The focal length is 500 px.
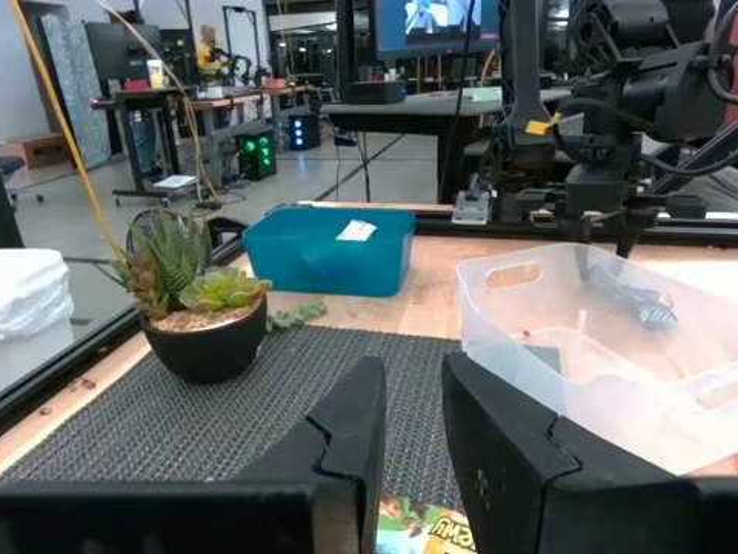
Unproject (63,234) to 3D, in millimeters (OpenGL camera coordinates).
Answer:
(-2153, 298, -3462)

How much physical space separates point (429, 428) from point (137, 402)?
0.227m

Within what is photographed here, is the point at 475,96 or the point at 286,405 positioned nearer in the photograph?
the point at 286,405

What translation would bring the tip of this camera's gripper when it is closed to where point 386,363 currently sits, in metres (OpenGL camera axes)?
(0.006, -0.054, -0.317)

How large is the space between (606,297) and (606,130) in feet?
0.569

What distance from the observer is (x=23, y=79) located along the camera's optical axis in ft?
14.786

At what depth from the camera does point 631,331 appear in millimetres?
429

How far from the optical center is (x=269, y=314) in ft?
1.652

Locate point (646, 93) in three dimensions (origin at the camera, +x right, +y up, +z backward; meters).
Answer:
(0.243, 0.161, -0.437)

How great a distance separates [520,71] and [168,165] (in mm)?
4348

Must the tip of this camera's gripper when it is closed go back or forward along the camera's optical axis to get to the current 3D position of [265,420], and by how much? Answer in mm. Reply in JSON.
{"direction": "forward", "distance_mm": 251}

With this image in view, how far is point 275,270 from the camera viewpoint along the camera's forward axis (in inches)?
22.33

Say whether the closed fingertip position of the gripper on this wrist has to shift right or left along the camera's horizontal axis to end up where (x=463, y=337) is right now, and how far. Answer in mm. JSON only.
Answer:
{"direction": "right", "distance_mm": 68}

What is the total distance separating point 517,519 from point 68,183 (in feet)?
18.797

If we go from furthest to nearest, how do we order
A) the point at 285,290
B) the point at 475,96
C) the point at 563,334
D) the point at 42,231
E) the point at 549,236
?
the point at 42,231 → the point at 475,96 → the point at 549,236 → the point at 285,290 → the point at 563,334

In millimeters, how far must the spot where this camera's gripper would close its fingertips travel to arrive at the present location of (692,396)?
239

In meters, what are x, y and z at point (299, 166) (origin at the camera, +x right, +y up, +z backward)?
(-0.709, 1.110, -5.036)

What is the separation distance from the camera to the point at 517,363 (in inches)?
12.83

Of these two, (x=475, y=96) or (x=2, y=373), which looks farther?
(x=2, y=373)

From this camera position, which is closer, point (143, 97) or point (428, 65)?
point (428, 65)

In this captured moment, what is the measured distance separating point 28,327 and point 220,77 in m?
3.512

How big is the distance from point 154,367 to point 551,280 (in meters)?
0.364

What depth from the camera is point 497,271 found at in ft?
1.411

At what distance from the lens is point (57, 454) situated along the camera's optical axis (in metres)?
0.332

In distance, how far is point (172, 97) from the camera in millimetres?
3757

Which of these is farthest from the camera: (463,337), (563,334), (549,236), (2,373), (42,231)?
(42,231)

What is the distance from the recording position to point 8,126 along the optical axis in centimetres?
441.6
